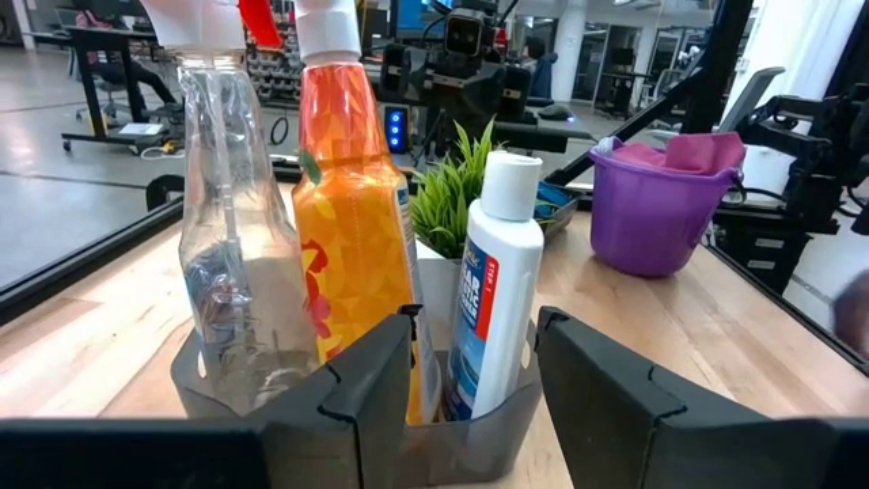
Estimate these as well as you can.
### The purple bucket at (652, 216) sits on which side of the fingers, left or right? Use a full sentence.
From the hand's current position, the purple bucket at (652, 216) is to the right.

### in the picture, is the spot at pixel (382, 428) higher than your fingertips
No.

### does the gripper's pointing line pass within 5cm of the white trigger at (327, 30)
No

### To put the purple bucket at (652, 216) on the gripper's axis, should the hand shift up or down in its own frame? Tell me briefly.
Move the gripper down.

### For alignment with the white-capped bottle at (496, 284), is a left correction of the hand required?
No

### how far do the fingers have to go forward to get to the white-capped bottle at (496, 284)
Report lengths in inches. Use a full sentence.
Only counting the approach direction, the white-capped bottle at (496, 284) is forward of the fingertip plane by 3.7in.

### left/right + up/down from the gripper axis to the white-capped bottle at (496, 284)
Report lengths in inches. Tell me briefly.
The gripper should go 0.7in to the right and 1.2in down.

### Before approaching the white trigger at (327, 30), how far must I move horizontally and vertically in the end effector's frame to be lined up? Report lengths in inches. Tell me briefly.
Shift 2.7in to the left and 3.3in up.

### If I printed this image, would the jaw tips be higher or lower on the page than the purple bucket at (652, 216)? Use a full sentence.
The jaw tips are lower in the image.

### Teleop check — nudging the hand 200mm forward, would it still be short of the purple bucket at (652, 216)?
Yes

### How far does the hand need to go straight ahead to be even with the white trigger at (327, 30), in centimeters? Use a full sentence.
The remaining forward travel before the fingers are even with the white trigger at (327, 30) is 15.3cm.

